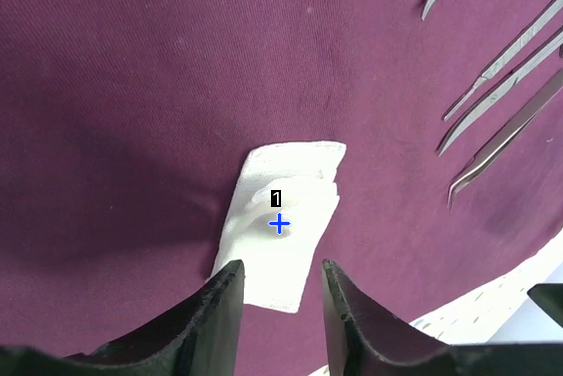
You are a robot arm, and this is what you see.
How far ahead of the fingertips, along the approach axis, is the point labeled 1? 2.2 cm.
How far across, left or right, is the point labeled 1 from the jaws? Left by 0.3 cm.
